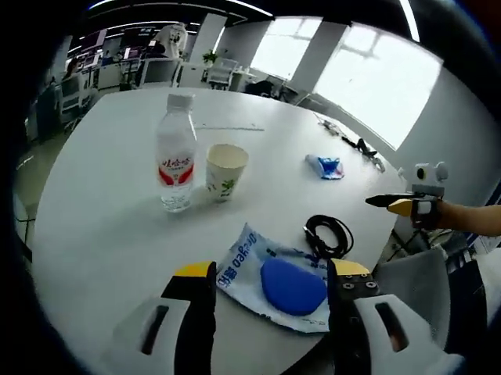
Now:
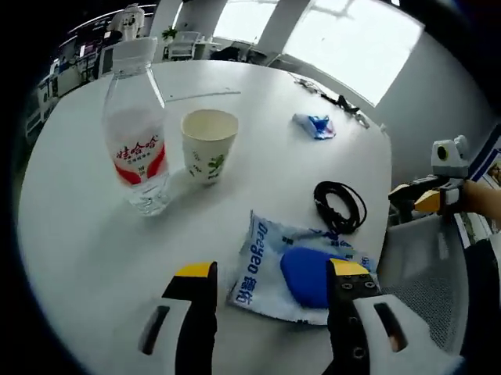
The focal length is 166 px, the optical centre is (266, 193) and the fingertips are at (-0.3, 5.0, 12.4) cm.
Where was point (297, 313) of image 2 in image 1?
[264, 309]
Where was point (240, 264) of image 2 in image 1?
[227, 257]
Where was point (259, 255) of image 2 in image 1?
[244, 255]
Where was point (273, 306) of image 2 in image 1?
[246, 297]
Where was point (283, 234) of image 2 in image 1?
[268, 246]
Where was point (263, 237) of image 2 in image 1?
[251, 244]
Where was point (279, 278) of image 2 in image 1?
[257, 279]
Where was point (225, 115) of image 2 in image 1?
[240, 150]
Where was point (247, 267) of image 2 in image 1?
[232, 261]
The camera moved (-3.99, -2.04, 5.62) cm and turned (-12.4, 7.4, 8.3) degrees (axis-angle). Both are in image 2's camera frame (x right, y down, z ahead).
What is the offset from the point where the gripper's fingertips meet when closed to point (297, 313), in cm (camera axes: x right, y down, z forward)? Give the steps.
Same point in image 1: (264, 309)
Lens distortion: large, but it mostly cancels out here
Corrected for the turn = (264, 309) rotated by (12.4, -7.4, -8.3) degrees = (256, 263)
Shift in y = 263 - 313 = -50 px
Pixels from centre = 263 - 193 = 70 px
Depth = (focal length × move down - pixels from centre × move ahead) / shift = (166 × (-2.04) - 70 × 5.62) / (-50) = (-338.64 - 393.4) / (-50) = -732.04 / (-50) = 14.6 cm
Right of the camera ≈ 3.4 cm
Down from the camera ≈ 13.4 cm
Offset = (right, down, depth) - fingertips = (3.4, 13.4, 14.6) - (-0.3, 5.0, 12.4) = (3.7, 8.4, 2.2) cm
Between the fingers? no
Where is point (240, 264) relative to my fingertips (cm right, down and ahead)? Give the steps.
Same point in image 1: (227, 257)
Lens distortion: small
Corrected for the turn = (227, 257) rotated by (12.4, -7.4, -8.3) degrees = (214, 226)
Shift in y = 226 - 264 = -38 px
Pixels from centre = 226 - 193 = 33 px
Depth = (focal length × move down - pixels from centre × move ahead) / shift = (166 × (-2.04) - 33 × 5.62) / (-38) = (-338.64 - 185.46) / (-38) = -524.1 / (-38) = 13.8 cm
Right of the camera ≈ -2.3 cm
Down from the camera ≈ 6.5 cm
Offset = (right, down, depth) - fingertips = (-2.3, 6.5, 13.8) - (-0.3, 5.0, 12.4) = (-2.0, 1.5, 1.4) cm
Between the fingers? maybe
